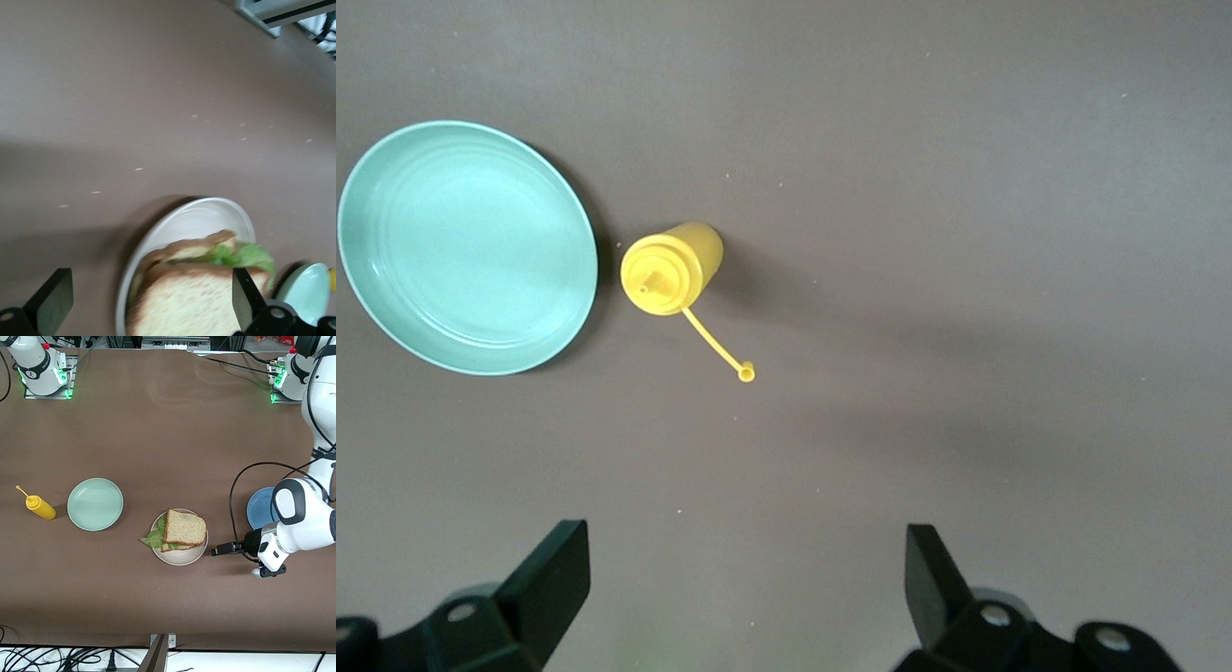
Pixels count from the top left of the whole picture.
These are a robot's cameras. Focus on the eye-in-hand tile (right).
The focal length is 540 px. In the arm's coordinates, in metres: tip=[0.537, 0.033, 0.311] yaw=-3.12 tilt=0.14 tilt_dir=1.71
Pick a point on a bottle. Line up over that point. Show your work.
Bottle: at (672, 268)
Going straight down, the gripper lands at: (765, 317)
Error right in the picture ≈ -0.049 m
Error up in the picture ≈ 0.061 m
Picture right, in the arm's axes = (cos(yaw), sin(yaw)) = (cos(-3.12), sin(-3.12)) = (-1.000, -0.022)
Picture up, in the arm's axes = (-sin(yaw), cos(yaw)) = (0.022, -1.000)
Move = error right × picture right + error up × picture up = -0.049 × (-1.000, -0.022) + 0.061 × (0.022, -1.000) = (0.050, -0.060) m
Target = tip + move = (0.537, 0.033) + (0.050, -0.060) = (0.587, -0.027) m
Distance to move = √(0.050² + (-0.060)²) = 0.078 m
Lined up already (within 0.02 m)? 0.078 ≥ 0.02, so no
